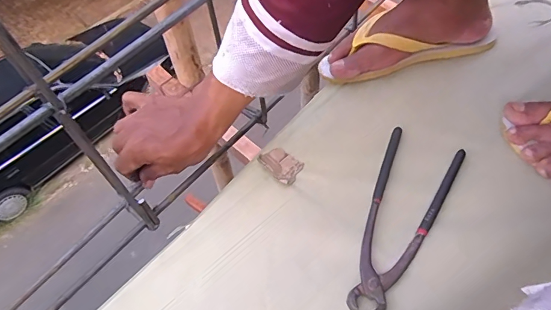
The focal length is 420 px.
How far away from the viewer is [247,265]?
427mm

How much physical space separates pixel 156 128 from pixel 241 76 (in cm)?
10.9

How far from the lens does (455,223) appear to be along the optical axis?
42.0 cm

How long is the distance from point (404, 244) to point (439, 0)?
0.304 meters

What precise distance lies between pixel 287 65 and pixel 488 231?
261 mm

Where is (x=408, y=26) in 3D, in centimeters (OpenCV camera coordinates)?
(16.8, -16.3, 52.0)

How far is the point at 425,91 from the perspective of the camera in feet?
1.744

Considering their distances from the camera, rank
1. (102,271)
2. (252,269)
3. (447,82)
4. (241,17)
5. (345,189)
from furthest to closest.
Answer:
(102,271) > (447,82) > (345,189) > (252,269) > (241,17)

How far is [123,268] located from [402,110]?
775mm

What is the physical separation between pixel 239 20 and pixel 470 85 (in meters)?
0.316

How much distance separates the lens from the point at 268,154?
50.1cm

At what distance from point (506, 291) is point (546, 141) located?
170 mm

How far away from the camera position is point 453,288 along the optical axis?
383 millimetres

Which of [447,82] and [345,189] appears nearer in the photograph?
[345,189]

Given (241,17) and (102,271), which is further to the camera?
(102,271)

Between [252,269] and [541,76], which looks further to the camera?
[541,76]

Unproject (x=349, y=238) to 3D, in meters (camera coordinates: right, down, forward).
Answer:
(0.077, 0.087, 0.434)

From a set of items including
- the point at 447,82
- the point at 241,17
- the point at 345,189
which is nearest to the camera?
the point at 241,17

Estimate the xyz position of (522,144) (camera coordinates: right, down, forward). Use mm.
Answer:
(274, -12, 448)

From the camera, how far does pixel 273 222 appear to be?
45.2cm

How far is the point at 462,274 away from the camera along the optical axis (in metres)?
0.389

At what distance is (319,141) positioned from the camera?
0.504 metres

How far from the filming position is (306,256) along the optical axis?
427mm
